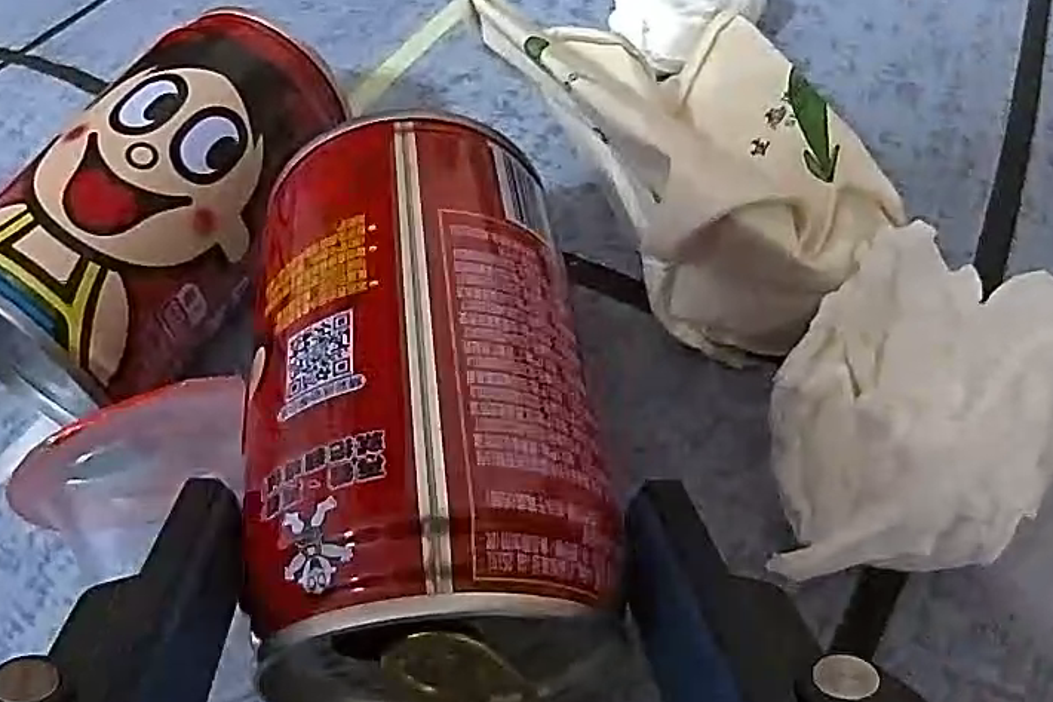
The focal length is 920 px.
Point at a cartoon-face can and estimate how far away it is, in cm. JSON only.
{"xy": [427, 494], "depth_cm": 10.0}
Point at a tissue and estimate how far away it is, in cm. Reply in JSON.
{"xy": [921, 407], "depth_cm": 10.5}
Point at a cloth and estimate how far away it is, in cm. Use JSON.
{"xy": [748, 193], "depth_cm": 12.5}
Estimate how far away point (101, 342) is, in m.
0.149
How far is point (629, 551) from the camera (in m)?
0.110
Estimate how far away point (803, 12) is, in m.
0.221
